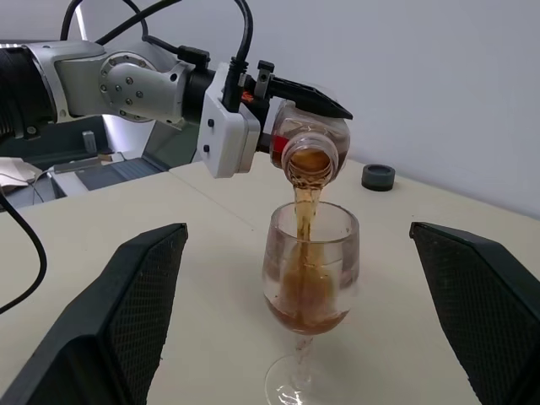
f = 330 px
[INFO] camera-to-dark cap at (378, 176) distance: 63 centimetres
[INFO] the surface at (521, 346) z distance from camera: 6 centimetres
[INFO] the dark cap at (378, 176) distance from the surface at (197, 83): 46 centimetres
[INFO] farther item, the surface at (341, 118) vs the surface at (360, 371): The surface at (360, 371)
